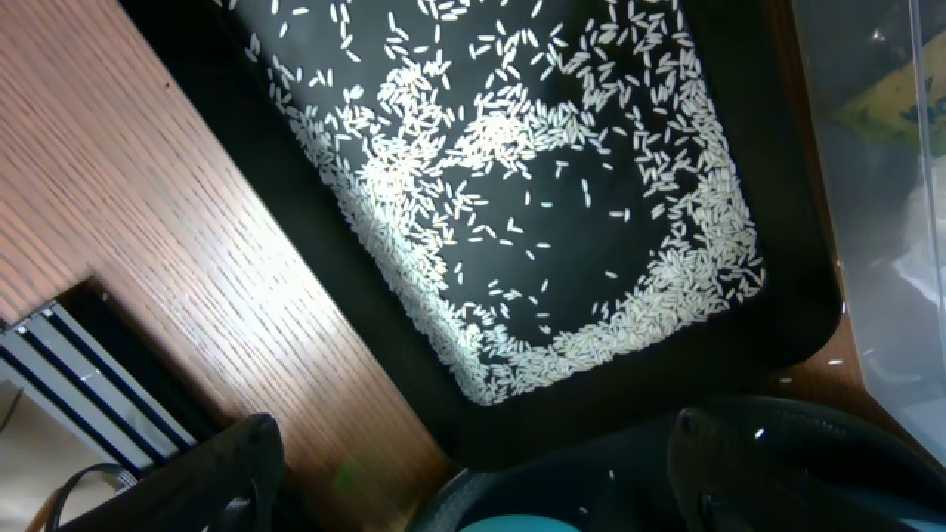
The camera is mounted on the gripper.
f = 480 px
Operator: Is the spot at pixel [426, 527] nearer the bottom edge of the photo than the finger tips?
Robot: Yes
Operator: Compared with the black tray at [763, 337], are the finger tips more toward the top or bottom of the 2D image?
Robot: Bottom
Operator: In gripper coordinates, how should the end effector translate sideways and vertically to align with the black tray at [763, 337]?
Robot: Right by 0.134 m, down by 0.056 m
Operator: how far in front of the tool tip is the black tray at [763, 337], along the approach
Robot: 0.115 m
